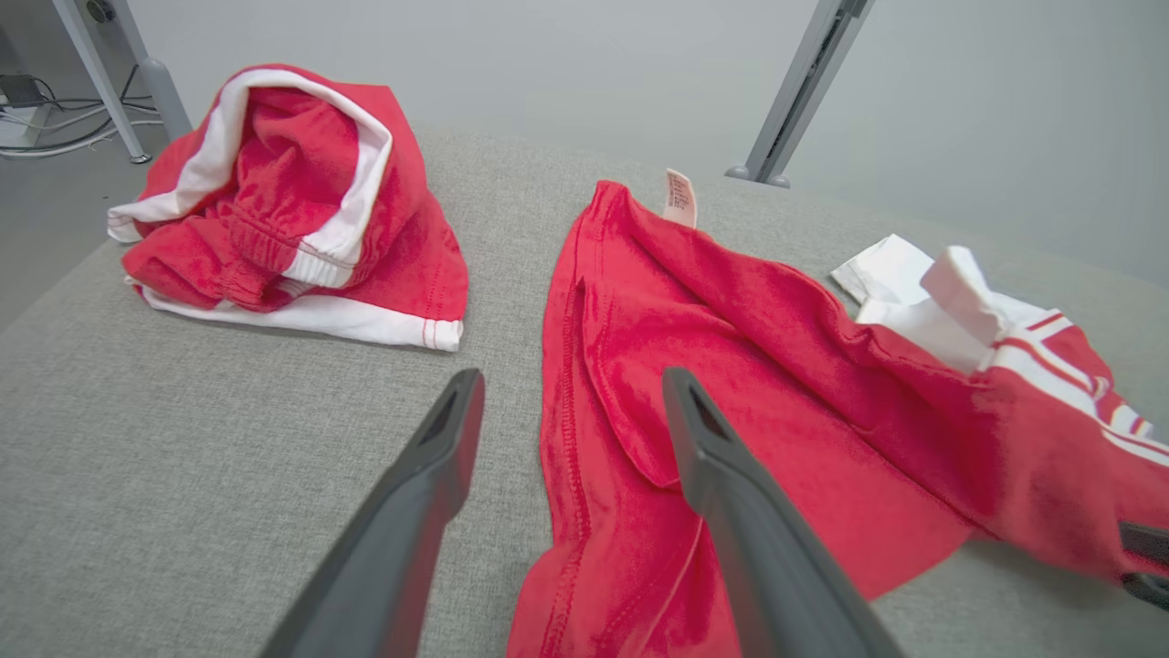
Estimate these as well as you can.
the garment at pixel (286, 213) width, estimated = 11.1 cm
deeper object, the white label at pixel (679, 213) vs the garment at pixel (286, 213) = The white label
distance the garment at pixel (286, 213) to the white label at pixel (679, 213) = 20.7 cm
